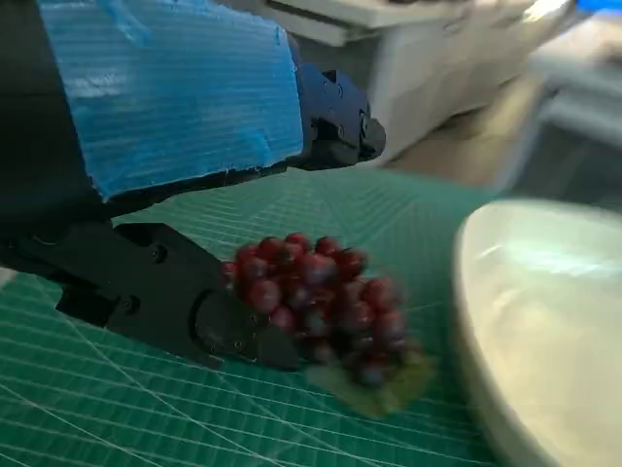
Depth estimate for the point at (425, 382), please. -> 0.219 metres
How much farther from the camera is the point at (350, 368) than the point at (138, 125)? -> 0.159 metres
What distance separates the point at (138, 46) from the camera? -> 0.056 metres
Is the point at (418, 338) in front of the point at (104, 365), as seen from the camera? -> No
